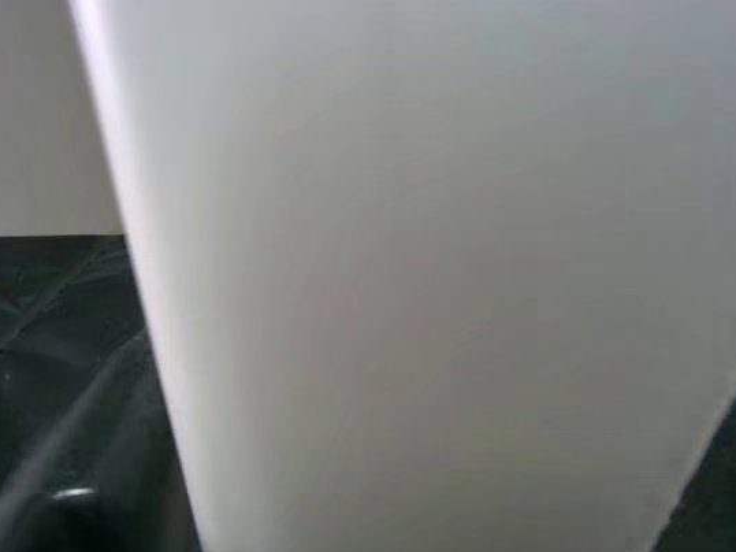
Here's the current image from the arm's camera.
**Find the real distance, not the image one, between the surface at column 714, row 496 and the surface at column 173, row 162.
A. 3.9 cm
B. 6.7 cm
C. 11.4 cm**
B

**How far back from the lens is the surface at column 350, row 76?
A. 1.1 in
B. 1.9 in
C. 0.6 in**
B

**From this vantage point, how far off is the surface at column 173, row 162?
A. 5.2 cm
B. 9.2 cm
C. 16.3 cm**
A

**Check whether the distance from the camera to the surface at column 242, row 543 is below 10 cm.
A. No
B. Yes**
B

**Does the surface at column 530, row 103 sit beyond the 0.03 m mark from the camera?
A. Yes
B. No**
A

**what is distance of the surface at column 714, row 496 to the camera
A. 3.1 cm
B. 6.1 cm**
B

